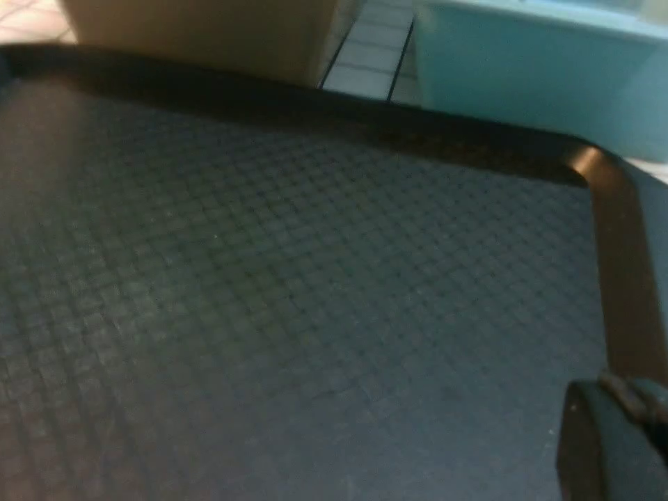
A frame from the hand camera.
**If I'm looking through this camera, how far away is the spot at pixel [456, 310]? Roughly is fine. Answer in a sentence.**
Looking through the camera, the spot at pixel [456, 310] is about 269 mm away.

**If I'm looking through this camera, how far away is the spot at pixel [448, 76]? Roughly is fine. Answer in a sentence.**
Looking through the camera, the spot at pixel [448, 76] is about 368 mm away.

**If I'm looking through this camera, how far away is the spot at pixel [109, 256]? Roughly is fine. Answer in a sentence.**
Looking through the camera, the spot at pixel [109, 256] is about 280 mm away.

